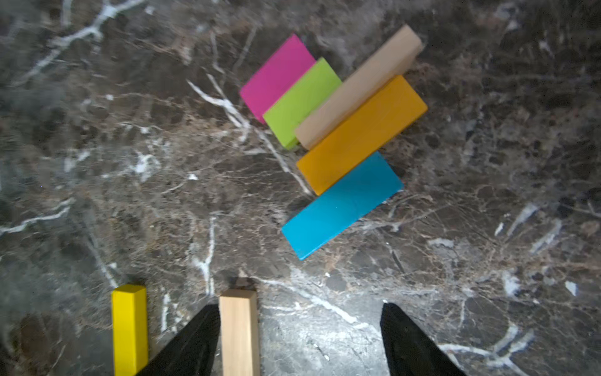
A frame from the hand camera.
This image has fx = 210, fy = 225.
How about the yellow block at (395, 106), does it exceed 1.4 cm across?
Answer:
Yes
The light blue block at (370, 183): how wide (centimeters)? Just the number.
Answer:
2.9
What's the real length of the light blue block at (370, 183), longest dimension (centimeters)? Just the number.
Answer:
8.9
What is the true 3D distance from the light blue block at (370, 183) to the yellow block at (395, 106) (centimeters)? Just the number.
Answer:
5.1
